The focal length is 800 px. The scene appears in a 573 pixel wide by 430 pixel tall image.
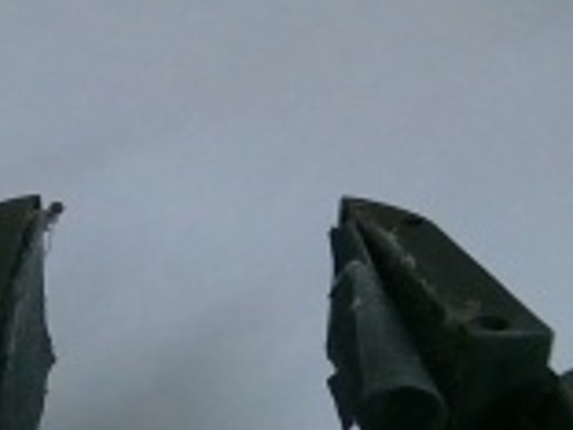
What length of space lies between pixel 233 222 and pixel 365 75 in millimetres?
75

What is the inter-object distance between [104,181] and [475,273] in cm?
10.5

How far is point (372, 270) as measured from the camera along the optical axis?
9.7 centimetres

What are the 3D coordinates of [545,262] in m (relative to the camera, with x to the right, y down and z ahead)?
(0.061, 0.012, 0.210)

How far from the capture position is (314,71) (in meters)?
0.23

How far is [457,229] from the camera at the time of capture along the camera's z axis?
20.6 centimetres

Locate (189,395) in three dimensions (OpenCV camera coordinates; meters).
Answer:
(-0.019, 0.034, 0.149)

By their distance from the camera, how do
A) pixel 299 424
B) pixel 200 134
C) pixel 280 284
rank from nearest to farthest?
pixel 299 424
pixel 280 284
pixel 200 134

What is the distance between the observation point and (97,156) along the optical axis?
0.18 m

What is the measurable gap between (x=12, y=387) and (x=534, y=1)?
0.865 feet

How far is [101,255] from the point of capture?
0.531 feet

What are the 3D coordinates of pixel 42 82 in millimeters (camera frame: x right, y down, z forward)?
(-59, -32, 186)

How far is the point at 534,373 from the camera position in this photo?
79mm

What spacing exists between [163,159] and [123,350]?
53mm

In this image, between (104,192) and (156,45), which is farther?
(156,45)

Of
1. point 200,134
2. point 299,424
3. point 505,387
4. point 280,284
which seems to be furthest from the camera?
point 200,134

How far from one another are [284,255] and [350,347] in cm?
9.2

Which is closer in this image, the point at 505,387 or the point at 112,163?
the point at 505,387

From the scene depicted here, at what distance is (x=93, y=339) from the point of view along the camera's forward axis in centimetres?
14.8

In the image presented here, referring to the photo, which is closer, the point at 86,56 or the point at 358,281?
the point at 358,281

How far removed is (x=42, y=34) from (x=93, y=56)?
0.57 inches

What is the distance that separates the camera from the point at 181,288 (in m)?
0.16

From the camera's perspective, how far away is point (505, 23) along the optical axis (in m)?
0.28
